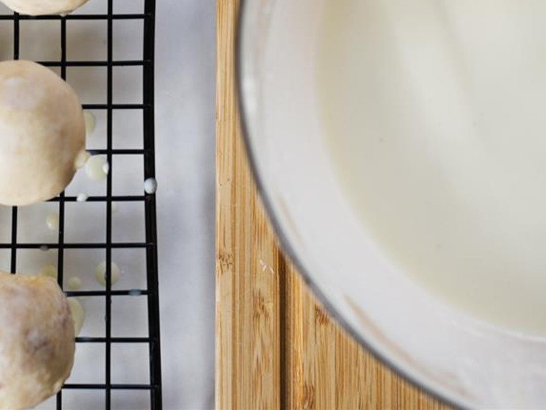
From where the picture was taken, the round glazed ball located at (x=18, y=134) is about 43 cm away.
